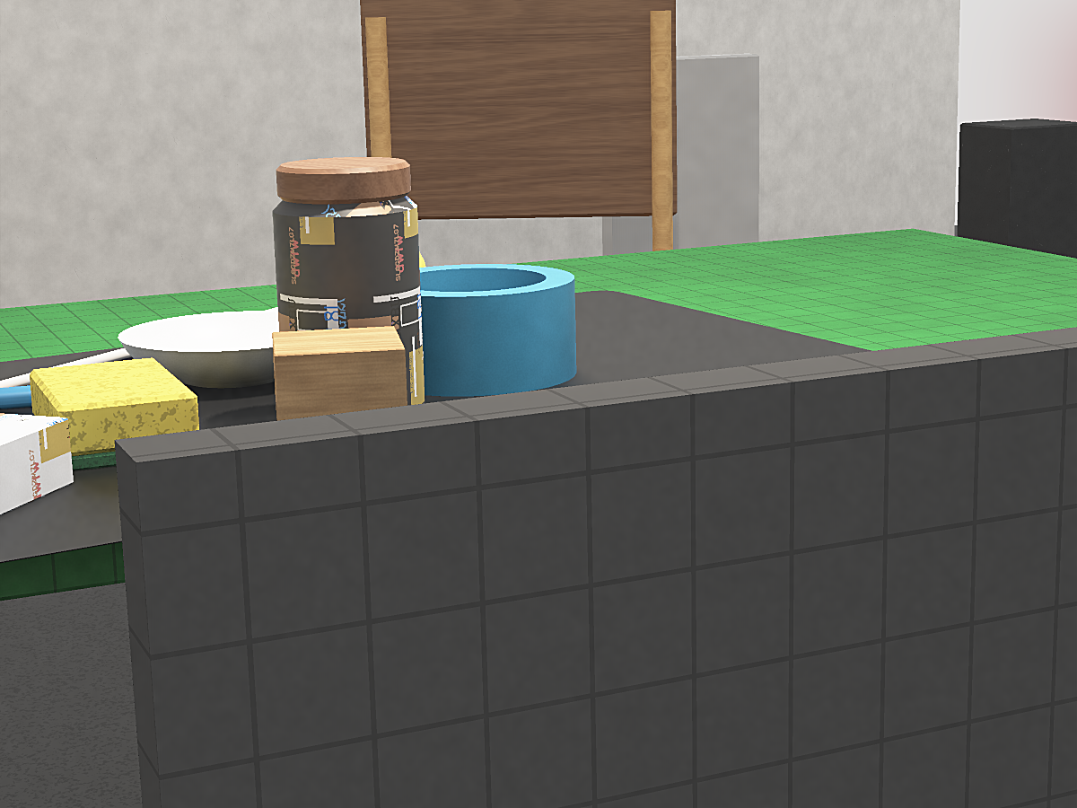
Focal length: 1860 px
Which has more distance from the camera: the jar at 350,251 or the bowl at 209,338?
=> bowl
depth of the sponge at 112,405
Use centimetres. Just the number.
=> 76.2
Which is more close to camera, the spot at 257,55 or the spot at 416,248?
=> spot at 416,248
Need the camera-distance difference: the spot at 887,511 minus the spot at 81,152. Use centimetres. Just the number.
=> -356.1
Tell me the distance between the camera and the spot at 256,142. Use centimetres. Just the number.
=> 425.9
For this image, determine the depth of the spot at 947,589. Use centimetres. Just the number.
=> 42.5
